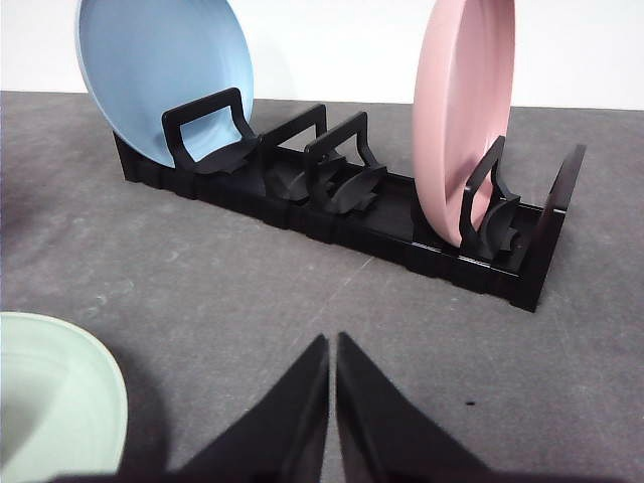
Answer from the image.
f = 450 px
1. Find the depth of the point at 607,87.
Close to 65.0 cm.
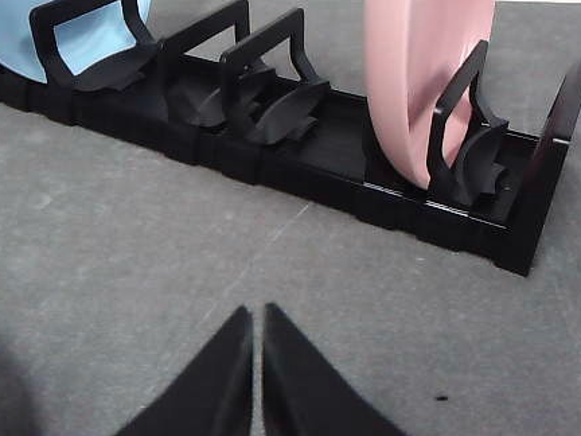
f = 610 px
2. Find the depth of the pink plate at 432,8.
Close to 36.3 cm.
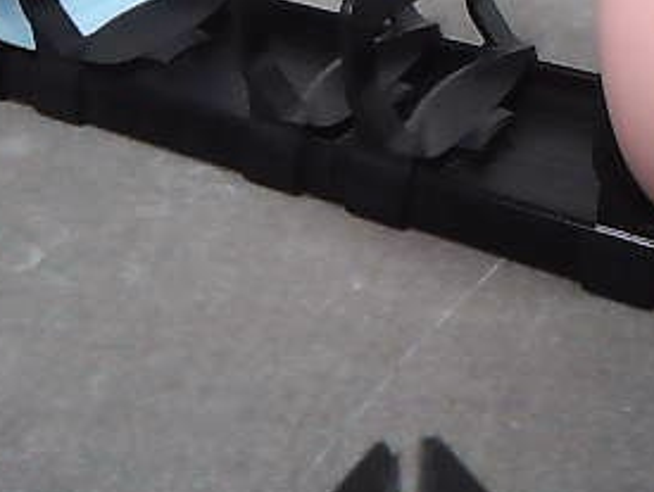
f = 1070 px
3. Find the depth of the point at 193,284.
Close to 35.3 cm.
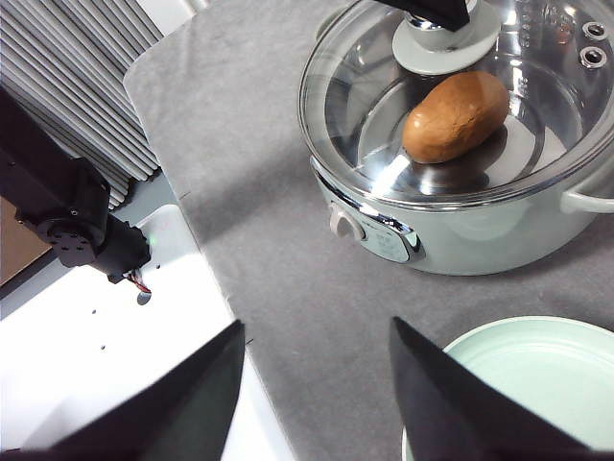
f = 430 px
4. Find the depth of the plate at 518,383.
Close to 33.1 cm.
